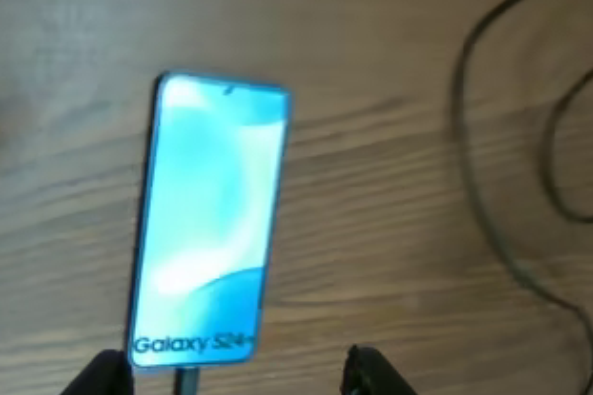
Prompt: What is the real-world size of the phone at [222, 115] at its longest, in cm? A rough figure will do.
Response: About 16 cm.

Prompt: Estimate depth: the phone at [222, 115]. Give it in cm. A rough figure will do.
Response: About 33 cm.

